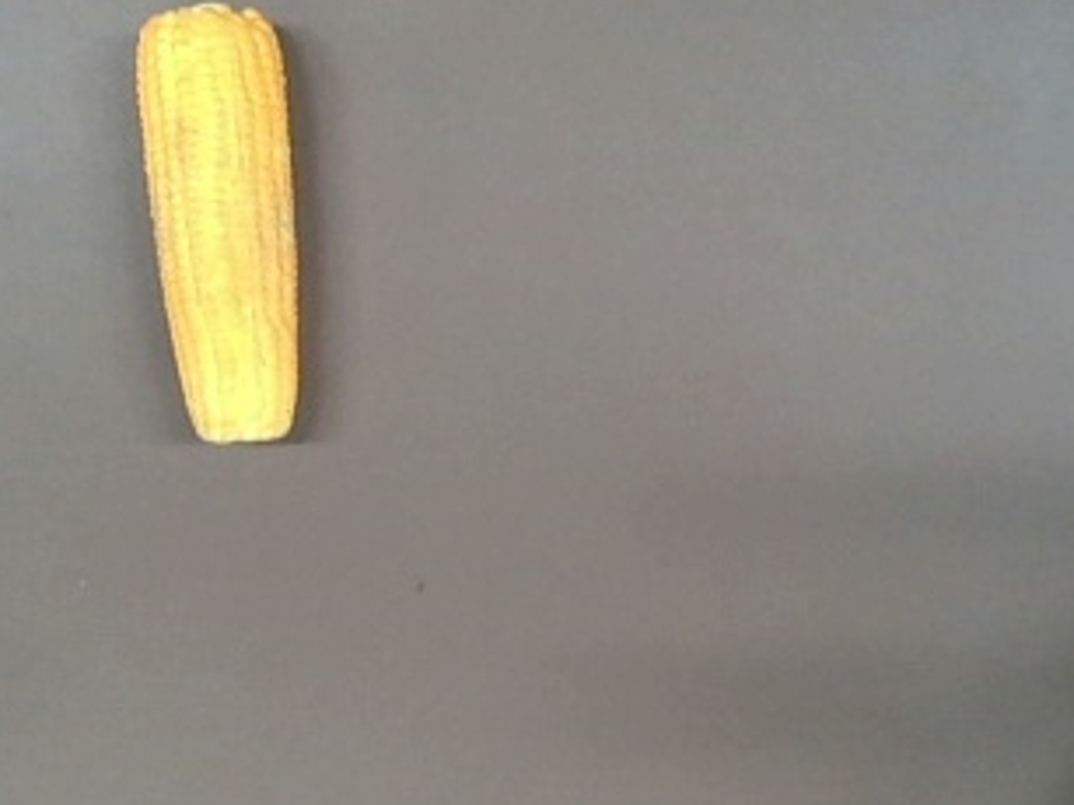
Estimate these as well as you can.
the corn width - 1.9 inches
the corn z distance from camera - 18.2 inches
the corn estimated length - 5.9 inches
